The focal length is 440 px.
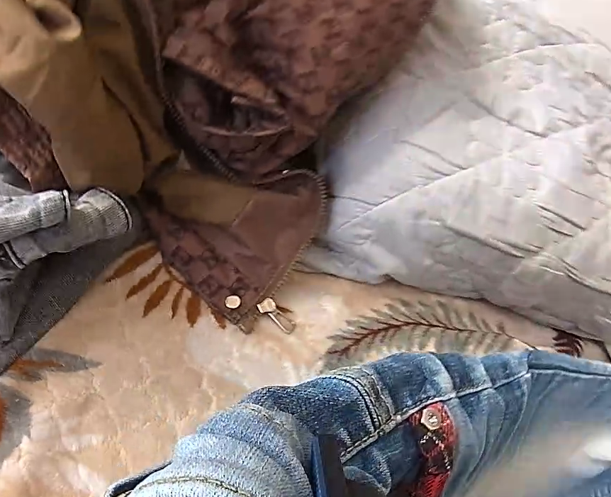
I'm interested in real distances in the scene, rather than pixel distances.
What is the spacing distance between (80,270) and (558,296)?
0.416 meters

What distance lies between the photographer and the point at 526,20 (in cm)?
37.0

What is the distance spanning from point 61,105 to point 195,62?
0.298 feet

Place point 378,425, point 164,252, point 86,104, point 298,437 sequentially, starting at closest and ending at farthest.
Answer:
point 298,437, point 378,425, point 86,104, point 164,252

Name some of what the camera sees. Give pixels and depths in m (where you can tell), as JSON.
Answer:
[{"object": "brown jacket", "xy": [145, 30], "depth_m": 0.252}, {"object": "cream leaf-patterned blanket", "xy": [118, 393], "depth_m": 0.252}, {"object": "light blue jeans", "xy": [534, 442]}]

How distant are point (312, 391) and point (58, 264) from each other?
9.30 inches

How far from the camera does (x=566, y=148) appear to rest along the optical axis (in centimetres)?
36.1

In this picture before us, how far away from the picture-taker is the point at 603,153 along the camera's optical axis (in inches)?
14.68

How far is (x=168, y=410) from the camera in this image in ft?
0.850

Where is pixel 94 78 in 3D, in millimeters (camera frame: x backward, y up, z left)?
(-244, 115, 130)

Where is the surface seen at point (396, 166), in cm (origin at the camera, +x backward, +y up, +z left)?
(-33.4, 6.5, -7.0)

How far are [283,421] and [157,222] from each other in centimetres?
22.3

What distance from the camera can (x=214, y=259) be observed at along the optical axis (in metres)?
0.323

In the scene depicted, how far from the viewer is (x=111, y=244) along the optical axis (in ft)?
0.991

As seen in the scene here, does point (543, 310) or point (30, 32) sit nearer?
point (30, 32)

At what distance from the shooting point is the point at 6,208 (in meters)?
0.209

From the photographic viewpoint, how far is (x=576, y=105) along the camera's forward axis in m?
0.373

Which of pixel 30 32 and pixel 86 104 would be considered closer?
pixel 30 32
